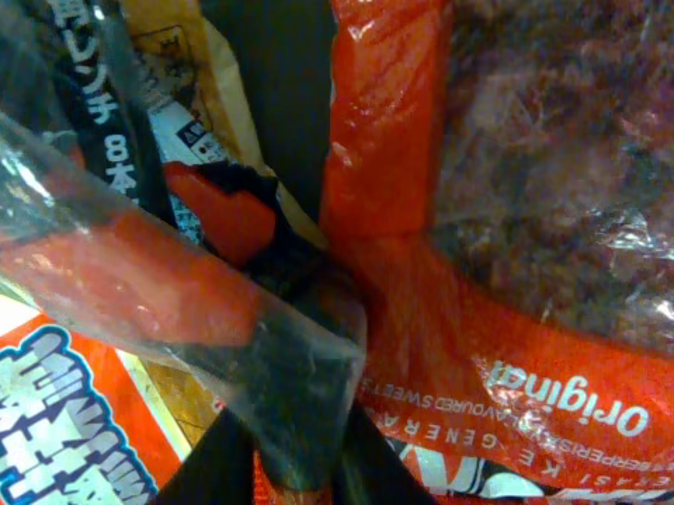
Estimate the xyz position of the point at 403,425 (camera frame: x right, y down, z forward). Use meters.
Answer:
(0.013, 0.035, 0.094)

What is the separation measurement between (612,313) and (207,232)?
0.08 metres

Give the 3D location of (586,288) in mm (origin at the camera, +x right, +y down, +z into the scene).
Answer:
(47, 7, 90)

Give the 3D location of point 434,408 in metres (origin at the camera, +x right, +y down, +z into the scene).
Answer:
(0.019, 0.031, 0.092)

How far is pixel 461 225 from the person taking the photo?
91 millimetres

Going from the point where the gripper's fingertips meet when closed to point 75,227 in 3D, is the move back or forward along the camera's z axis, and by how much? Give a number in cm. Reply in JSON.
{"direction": "back", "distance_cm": 3.1}

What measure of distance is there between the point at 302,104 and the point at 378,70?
0.03 metres

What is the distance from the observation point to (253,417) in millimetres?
69

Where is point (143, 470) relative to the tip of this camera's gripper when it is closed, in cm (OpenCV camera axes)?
(-3.5, 1.6, 0.6)

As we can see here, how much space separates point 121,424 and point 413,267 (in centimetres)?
7.4

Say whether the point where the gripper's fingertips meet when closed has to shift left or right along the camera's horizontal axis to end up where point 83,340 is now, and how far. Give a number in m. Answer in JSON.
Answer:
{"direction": "left", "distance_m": 0.047}

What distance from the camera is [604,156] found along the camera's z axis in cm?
8.9

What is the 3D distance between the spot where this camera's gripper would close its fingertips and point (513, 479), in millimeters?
47

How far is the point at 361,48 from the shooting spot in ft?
0.27

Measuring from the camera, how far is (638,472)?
0.307 feet

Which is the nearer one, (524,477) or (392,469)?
(392,469)

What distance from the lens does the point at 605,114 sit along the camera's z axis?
8.8cm

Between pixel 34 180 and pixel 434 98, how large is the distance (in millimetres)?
69

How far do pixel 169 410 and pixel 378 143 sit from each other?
0.07 meters

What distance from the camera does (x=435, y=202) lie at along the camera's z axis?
9.0 centimetres

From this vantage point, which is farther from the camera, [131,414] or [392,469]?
[131,414]

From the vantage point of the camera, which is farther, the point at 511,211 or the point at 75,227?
the point at 511,211

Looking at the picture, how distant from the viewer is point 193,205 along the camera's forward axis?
3.33 inches

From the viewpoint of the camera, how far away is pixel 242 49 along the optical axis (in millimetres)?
106

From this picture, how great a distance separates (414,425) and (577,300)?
0.04 metres
